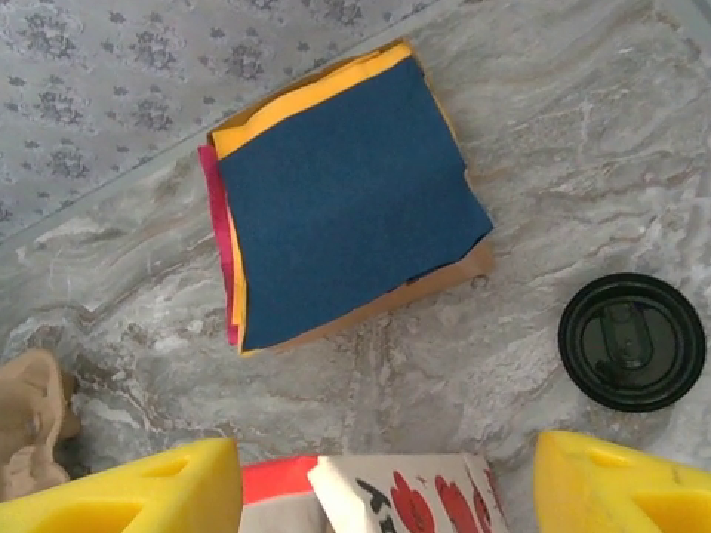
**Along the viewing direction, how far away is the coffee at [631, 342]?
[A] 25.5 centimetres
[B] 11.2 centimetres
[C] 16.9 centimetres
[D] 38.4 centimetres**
D

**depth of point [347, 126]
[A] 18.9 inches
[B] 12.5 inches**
A

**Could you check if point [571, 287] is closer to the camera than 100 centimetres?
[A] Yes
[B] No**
A

